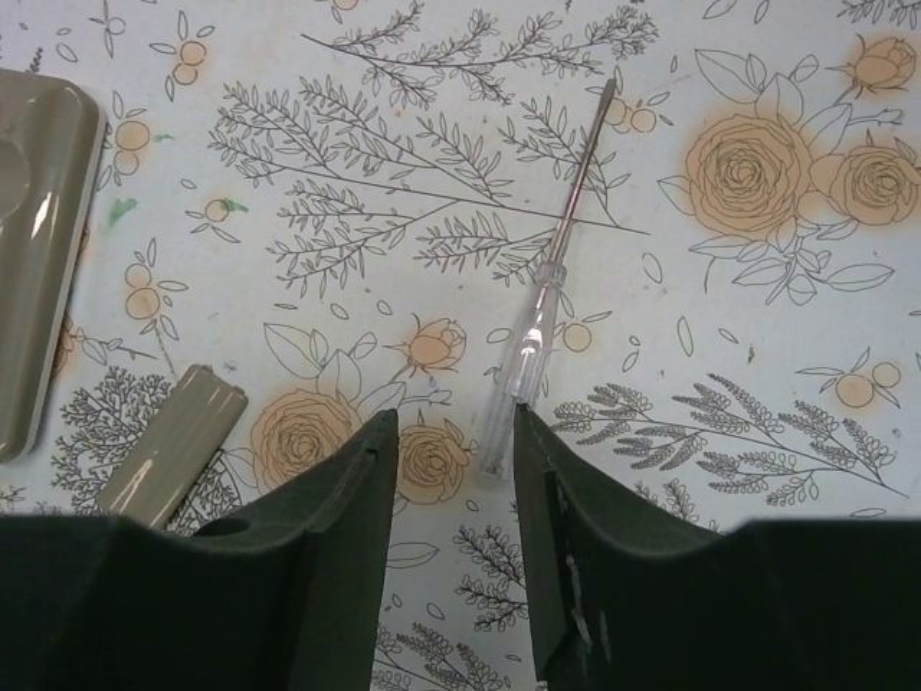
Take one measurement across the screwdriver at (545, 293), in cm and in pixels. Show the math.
Actual span ≈ 13.8 cm
Endpoints: (489, 475), (612, 79)
Span in pixels = √((612 - 489)² + (475 - 79)²) = 415 px
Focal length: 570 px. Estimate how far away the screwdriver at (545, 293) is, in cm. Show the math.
Depth = focal length × actual span / span in pixels = 570 × 13.8 / 415 = 19.0 cm
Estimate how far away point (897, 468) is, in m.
0.176
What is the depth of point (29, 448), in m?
0.193
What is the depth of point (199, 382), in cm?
19.2
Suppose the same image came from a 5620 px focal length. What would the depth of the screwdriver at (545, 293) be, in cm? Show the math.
Depth = focal length × actual span / span in pixels = 5620 × 13.8 / 415 = 186.9 cm
